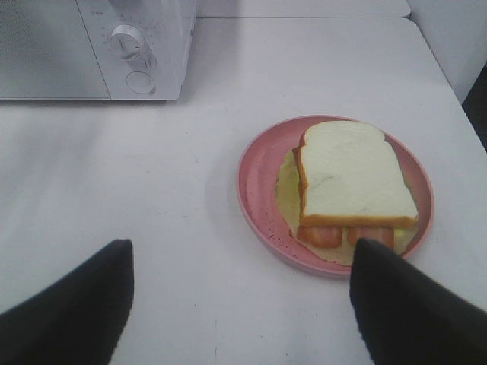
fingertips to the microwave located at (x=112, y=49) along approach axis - 36.3cm
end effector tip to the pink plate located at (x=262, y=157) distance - 34.5cm
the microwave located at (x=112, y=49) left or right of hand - left
